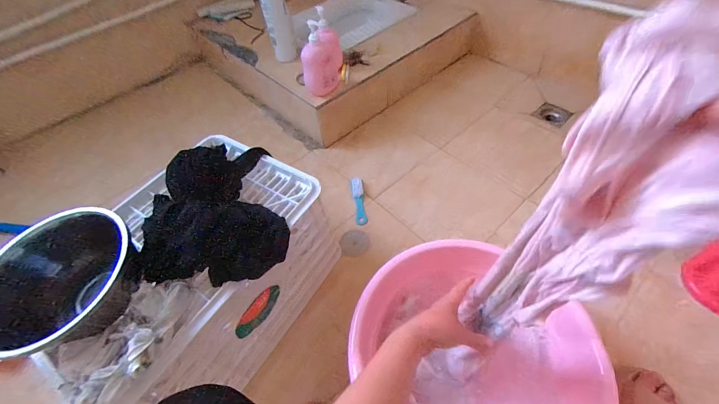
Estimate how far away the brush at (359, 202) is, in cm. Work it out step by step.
Edges: (356, 178), (361, 225)
True span parallel to the image plane ~ 13.3 cm
Apparent span = sqrt((361 - 356)**2 + (225 - 178)**2) = 47 px
Focal length ~ 310 px
Distance from the camera = focal length * true span / apparent span = 310 * 13.3 / 47 = 87.7 cm
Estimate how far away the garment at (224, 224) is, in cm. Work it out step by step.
Edges: (141, 230), (290, 231)
True span parallel to the image plane ~ 25.9 cm
Apparent span = sqrt((290 - 141)**2 + (231 - 230)**2) = 149 px
Distance from the camera = focal length * true span / apparent span = 310 * 25.9 / 149 = 53.9 cm
